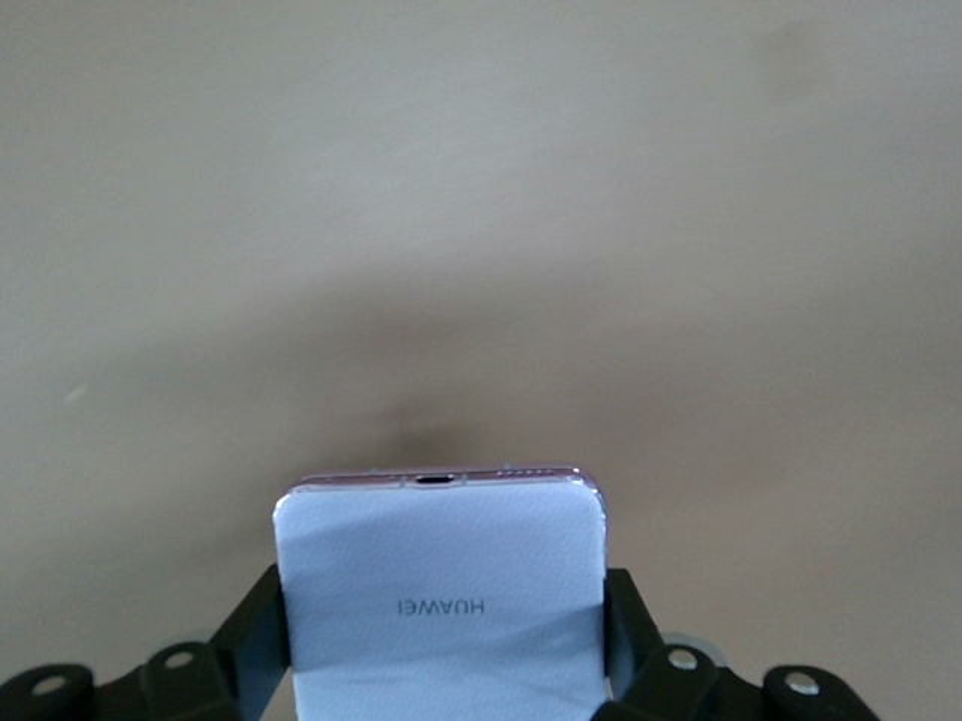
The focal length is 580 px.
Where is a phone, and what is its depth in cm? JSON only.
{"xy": [442, 586], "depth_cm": 12.9}
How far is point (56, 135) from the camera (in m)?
0.209
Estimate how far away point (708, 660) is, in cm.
10.8
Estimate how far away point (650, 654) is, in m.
0.112
